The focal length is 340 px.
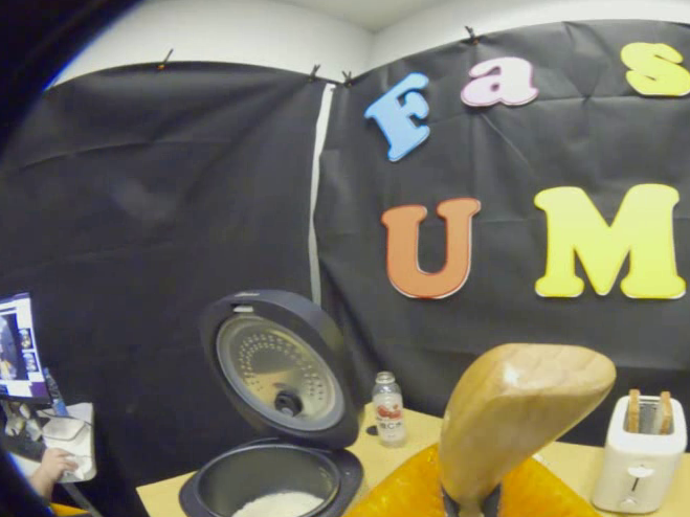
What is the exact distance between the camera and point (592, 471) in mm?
371

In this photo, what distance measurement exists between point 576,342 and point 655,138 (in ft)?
2.081

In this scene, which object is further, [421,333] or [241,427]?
[241,427]

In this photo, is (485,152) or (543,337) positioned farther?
(485,152)

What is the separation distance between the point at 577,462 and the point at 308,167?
4.490ft

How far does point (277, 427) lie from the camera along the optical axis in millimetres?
433

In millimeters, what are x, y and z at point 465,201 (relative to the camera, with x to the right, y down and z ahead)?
(315, -183, 862)

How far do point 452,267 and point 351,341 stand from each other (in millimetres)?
475

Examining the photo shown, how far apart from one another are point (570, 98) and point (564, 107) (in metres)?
0.041

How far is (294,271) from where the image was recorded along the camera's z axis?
123.0cm

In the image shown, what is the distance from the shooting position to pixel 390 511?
0.075 meters

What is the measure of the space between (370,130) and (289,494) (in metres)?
1.240

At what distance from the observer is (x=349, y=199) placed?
118.0 centimetres

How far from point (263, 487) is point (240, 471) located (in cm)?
4.3

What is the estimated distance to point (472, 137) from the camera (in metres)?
0.884

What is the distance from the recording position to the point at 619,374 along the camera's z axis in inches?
19.83

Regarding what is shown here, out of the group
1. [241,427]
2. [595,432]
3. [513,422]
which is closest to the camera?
[513,422]

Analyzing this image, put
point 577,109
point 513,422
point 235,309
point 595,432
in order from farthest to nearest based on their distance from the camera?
point 577,109 > point 595,432 > point 235,309 > point 513,422

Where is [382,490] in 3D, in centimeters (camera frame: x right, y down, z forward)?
(0.5, 8.7, 8.8)

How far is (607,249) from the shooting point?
23.02 inches

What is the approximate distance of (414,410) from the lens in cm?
89.3

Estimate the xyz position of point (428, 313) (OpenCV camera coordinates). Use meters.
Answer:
(0.232, 0.174, 0.904)

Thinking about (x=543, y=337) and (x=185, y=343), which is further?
(x=185, y=343)
